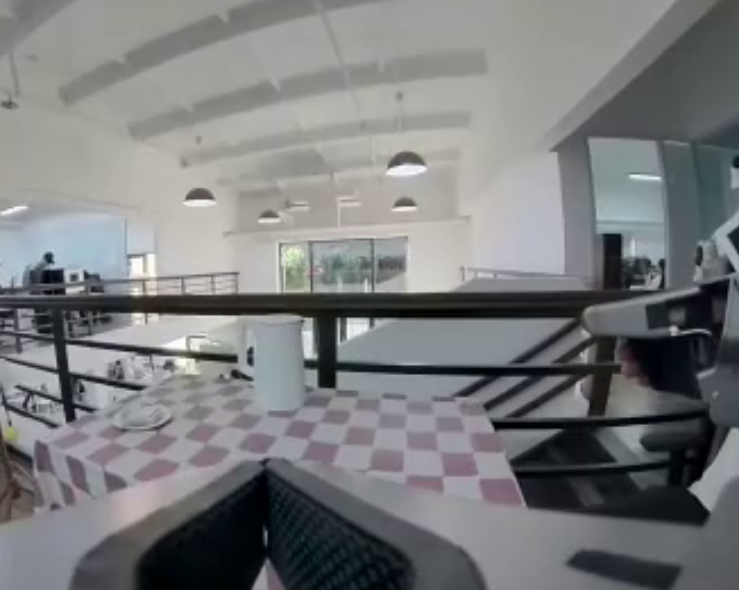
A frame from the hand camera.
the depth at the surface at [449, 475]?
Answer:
0.617 metres
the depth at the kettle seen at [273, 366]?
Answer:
0.846 metres
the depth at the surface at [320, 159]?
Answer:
6.483 metres
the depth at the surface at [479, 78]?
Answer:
4.528 metres
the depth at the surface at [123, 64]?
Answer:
3.017 metres
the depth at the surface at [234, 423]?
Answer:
0.759 metres
